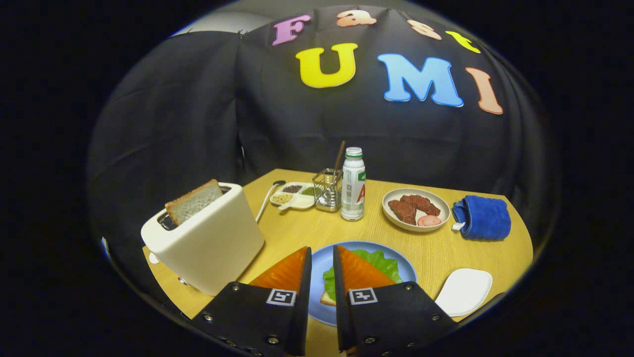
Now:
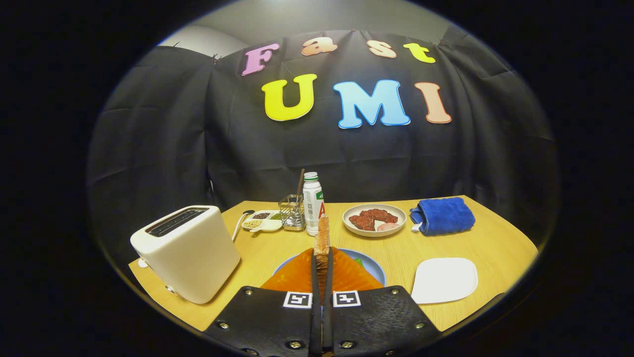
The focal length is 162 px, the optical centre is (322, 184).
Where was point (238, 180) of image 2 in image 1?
[271, 147]
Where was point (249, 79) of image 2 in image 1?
[280, 48]
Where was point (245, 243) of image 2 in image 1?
[272, 222]
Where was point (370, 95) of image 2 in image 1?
[420, 70]
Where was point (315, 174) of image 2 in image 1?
[358, 151]
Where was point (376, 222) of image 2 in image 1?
[418, 212]
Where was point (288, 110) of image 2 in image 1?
[326, 77]
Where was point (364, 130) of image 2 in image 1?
[412, 105]
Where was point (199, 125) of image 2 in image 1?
[228, 93]
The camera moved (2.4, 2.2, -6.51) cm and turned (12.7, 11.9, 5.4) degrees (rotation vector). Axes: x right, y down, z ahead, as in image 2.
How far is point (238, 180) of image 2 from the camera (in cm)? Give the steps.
Match in image 1: (271, 147)
Lens distortion: too large to triangulate
Estimated depth: about 87.1 cm
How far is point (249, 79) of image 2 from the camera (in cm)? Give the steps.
Match in image 1: (280, 48)
Lens distortion: too large to triangulate
Estimated depth: about 74.2 cm
